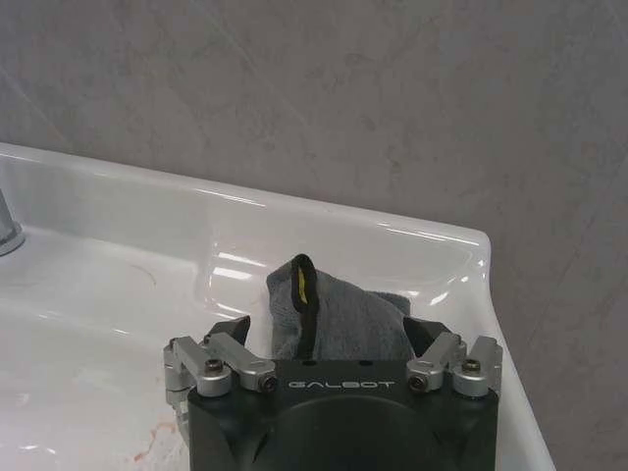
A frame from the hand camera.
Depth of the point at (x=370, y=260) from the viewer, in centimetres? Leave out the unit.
30.0
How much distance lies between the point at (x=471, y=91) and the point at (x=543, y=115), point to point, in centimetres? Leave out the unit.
5.3
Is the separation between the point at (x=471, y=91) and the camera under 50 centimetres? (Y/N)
Y.
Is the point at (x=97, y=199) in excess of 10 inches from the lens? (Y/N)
Y.
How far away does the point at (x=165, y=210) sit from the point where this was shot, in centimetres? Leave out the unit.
32.2
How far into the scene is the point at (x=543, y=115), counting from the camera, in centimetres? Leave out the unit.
26.9
